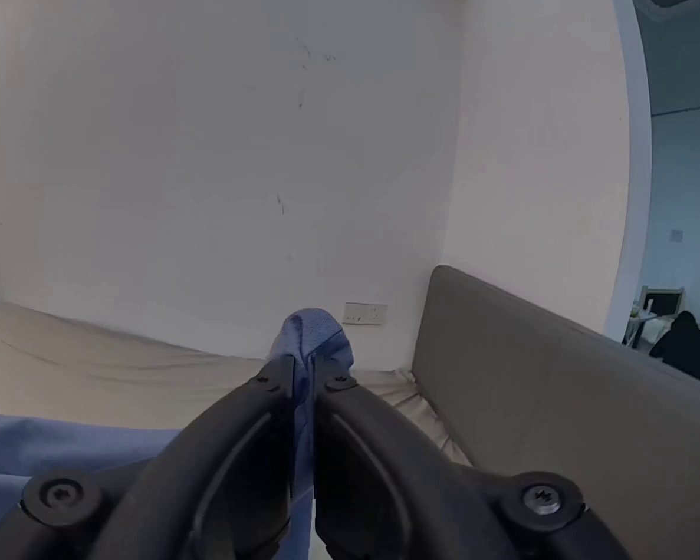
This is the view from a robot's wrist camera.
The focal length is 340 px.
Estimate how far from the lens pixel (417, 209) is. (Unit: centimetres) Roughly 132.9 cm
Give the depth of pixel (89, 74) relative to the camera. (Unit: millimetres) Roughly 915 mm
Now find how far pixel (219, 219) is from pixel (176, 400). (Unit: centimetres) Roughly 68.0 cm
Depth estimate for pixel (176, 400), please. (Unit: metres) Roughly 0.954 m
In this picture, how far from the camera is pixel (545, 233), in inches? Roughly 32.3 in
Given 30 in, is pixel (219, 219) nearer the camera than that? No
